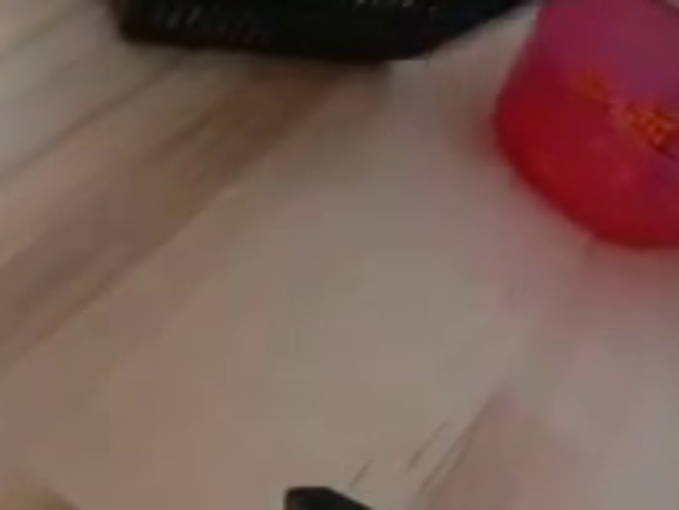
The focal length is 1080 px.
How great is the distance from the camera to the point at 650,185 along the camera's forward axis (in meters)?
0.442

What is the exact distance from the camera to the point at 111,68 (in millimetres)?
389

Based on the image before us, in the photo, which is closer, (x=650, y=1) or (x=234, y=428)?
(x=234, y=428)

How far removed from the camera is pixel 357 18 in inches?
17.10

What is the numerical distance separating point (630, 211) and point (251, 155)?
15.0cm

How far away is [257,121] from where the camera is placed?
408mm

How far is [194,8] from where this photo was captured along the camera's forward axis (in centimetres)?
39.9

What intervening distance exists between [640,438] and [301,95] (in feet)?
0.563

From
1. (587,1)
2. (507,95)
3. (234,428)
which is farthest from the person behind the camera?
(587,1)

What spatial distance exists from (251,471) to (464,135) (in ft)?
0.666

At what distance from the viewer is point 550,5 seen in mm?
483

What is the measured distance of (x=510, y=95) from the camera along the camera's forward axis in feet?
1.538

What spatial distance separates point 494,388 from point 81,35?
0.191 m

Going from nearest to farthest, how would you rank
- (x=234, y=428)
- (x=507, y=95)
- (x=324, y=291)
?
(x=234, y=428), (x=324, y=291), (x=507, y=95)

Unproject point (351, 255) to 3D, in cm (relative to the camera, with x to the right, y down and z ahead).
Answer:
(0.2, 0.0, 38.3)

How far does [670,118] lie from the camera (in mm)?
530

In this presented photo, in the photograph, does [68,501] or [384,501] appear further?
[384,501]

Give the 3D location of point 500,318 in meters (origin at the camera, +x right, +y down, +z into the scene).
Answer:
(0.053, 0.023, 0.398)

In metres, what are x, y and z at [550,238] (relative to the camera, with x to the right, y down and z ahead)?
(0.076, -0.005, 0.442)

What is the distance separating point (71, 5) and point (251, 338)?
15.5cm

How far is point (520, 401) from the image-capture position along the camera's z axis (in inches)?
14.73

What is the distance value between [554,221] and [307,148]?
104 mm
